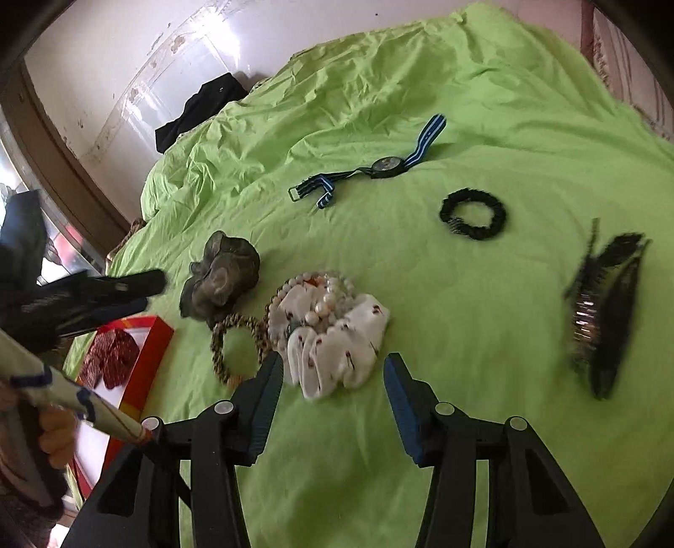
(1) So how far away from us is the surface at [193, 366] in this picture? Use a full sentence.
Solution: Looking through the camera, the surface at [193, 366] is about 21.0 centimetres away.
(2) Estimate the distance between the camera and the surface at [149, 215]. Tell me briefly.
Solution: The depth of the surface at [149, 215] is 61.5 centimetres.
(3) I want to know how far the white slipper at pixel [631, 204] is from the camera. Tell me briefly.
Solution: I can't find the white slipper in this picture.
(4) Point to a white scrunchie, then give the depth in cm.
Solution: [337, 342], 14.5 centimetres
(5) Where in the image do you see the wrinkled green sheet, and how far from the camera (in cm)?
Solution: [485, 110], 21.2 centimetres
